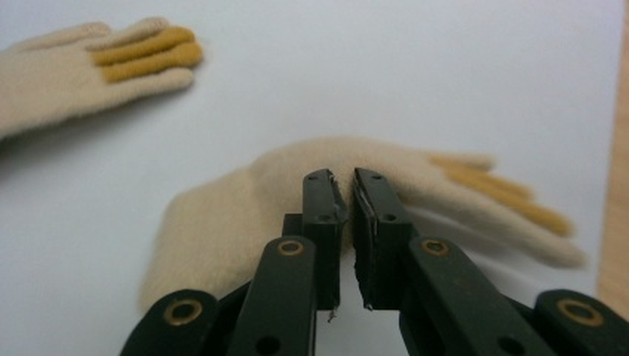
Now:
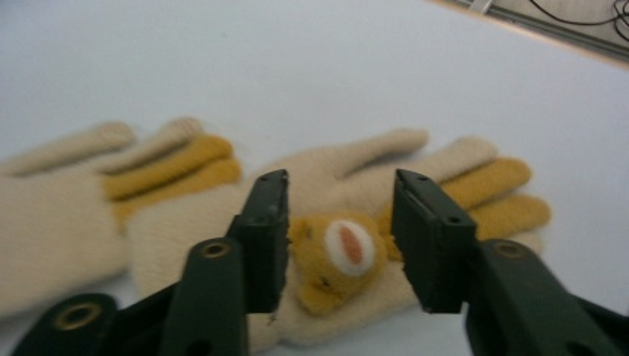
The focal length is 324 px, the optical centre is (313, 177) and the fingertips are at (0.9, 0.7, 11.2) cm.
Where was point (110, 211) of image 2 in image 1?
[97, 71]
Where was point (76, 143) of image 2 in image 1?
[66, 33]
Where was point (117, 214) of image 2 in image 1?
[103, 73]
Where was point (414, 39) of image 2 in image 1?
out of view
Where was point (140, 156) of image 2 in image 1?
[119, 39]
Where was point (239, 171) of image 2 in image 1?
[200, 51]
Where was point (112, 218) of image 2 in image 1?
[98, 74]
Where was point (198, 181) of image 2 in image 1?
[168, 55]
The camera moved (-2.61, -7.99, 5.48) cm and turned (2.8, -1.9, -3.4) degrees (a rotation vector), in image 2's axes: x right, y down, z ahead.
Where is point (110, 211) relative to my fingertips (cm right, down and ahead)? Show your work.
Match in image 1: (97, 71)
Lens distortion: small
Corrected for the turn = (97, 71) rotated by (-2.8, 1.9, 3.4) degrees = (121, 78)
Shift in y = 78 − 211 = -133 px
Pixels from centre = 78 − 177 = -99 px
Depth = (focal length × move down − pixels from centre × move ahead) ÷ shift = (324 × (-7.99) − (-99) × 5.48) ÷ (-133) = (-2588.76 − (-542.52)) ÷ (-133) = -2046.24 ÷ (-133) = 15.4 cm
Right of the camera ≈ -9.8 cm
Down from the camera ≈ 1.6 cm
Offset = (right, down, depth) − fingertips = (-9.8, 1.6, 15.4) − (0.9, 0.7, 11.2) = (-10.7, 0.9, 4.2) cm
Would the fingertips close on that exact spot? no
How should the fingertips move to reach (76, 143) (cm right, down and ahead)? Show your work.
Match in image 1: (66, 33)
Lens distortion: small
Corrected for the turn = (66, 33) rotated by (-2.8, 1.9, 3.4) degrees = (95, 41)
Shift in y = 41 − 143 = -102 px
Pixels from centre = 41 − 177 = -136 px
Depth = (focal length × move down − pixels from centre × move ahead) ÷ shift = (324 × (-7.99) − (-136) × 5.48) ÷ (-102) = (-2588.76 − (-745.28)) ÷ (-102) = -1843.48 ÷ (-102) = 18.1 cm
Right of the camera ≈ -13.5 cm
Down from the camera ≈ -1.9 cm
Offset = (right, down, depth) − fingertips = (-13.5, -1.9, 18.1) − (0.9, 0.7, 11.2) = (-14.4, -2.6, 6.9) cm
Would the fingertips close on that exact spot? no
